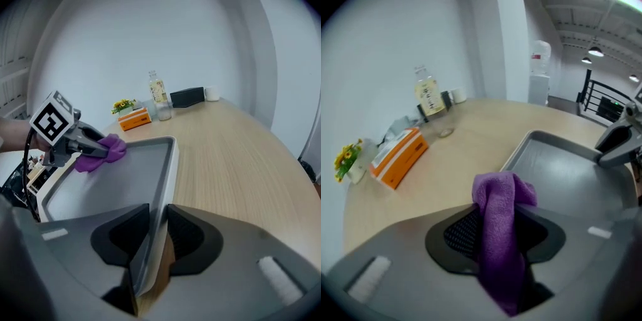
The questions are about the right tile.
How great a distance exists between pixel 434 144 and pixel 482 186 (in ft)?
0.841

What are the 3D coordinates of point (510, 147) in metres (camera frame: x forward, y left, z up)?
(0.210, -0.067, 0.031)

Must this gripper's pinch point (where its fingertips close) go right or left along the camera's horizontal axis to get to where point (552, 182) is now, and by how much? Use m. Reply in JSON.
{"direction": "right", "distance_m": 0.085}

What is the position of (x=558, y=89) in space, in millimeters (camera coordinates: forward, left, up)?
(2338, -2838, 2718)

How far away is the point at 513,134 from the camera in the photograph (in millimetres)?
238

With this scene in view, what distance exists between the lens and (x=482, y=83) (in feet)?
2.535

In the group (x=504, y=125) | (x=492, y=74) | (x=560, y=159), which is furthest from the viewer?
(x=492, y=74)

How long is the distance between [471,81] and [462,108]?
48.9cm

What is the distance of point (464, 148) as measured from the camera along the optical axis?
242 millimetres

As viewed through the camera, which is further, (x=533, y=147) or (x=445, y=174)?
(x=445, y=174)

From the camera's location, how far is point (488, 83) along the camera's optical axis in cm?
75.9

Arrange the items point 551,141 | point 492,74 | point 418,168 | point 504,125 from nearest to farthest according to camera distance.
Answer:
point 551,141, point 418,168, point 504,125, point 492,74

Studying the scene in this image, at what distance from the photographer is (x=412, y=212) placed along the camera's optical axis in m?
0.156

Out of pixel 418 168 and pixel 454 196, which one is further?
pixel 418 168

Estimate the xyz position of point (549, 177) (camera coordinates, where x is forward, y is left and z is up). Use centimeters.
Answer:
(12.7, -10.8, -2.8)

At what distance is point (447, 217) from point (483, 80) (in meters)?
1.075

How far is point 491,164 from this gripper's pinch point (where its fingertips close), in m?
0.093

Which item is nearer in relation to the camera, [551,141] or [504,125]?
[551,141]

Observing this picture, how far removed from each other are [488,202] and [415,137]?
0.256m

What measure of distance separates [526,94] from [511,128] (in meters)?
1.245

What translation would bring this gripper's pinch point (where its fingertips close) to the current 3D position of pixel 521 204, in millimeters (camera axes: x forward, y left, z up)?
(-27, -14, 8)

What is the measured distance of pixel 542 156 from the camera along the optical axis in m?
0.153

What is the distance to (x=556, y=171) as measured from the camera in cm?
12.8

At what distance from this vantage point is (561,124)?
227mm

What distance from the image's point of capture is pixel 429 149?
277 millimetres

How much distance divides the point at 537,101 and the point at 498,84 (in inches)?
31.73

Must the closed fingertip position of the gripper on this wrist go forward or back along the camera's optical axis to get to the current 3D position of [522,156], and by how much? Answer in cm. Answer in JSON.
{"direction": "forward", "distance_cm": 5.5}
